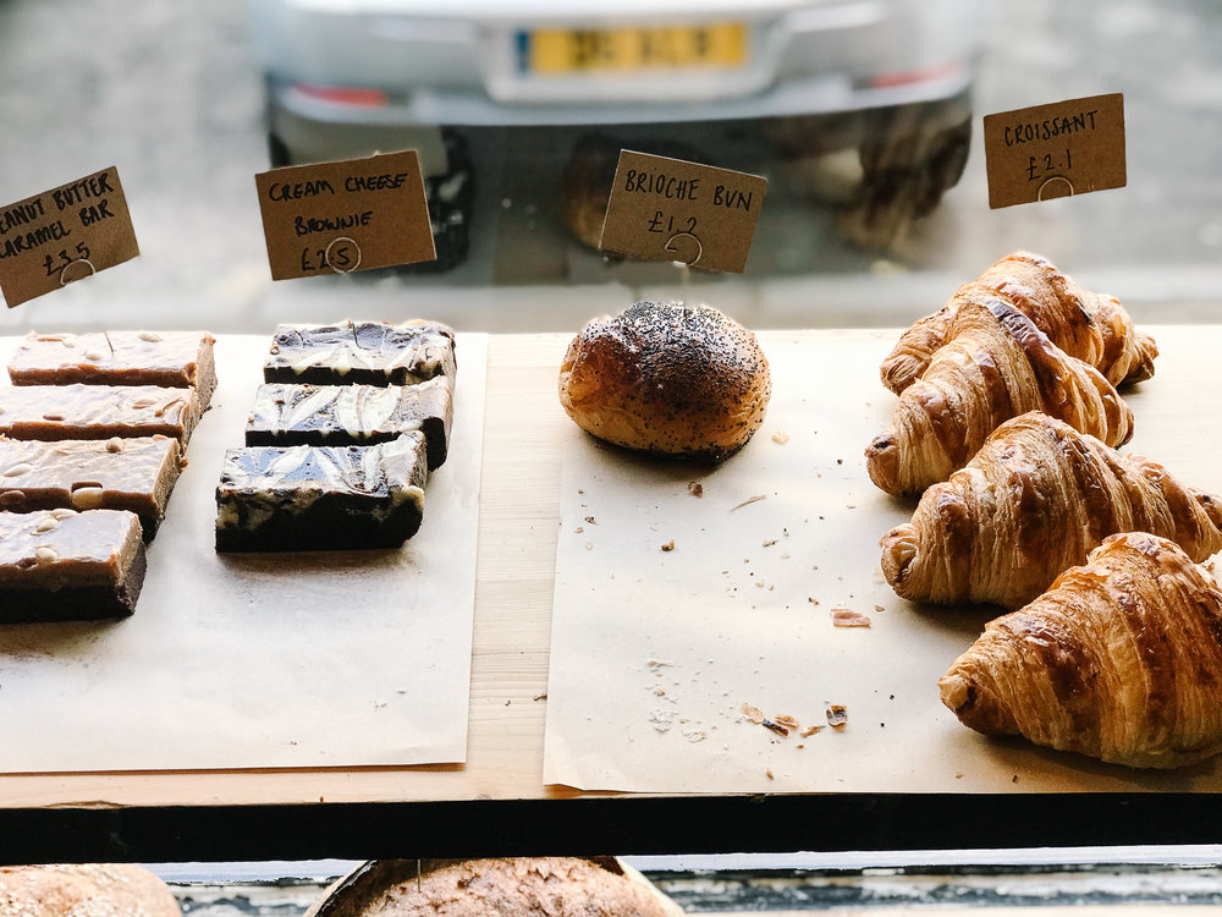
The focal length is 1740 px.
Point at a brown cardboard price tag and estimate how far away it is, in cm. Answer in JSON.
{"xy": [345, 215], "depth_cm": 84.5}
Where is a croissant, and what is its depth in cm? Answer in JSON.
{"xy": [1049, 313], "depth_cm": 88.3}
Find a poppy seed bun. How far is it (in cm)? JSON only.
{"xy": [667, 382], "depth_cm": 88.2}
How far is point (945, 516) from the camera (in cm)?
77.8
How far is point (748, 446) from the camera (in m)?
0.903
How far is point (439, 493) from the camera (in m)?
0.878
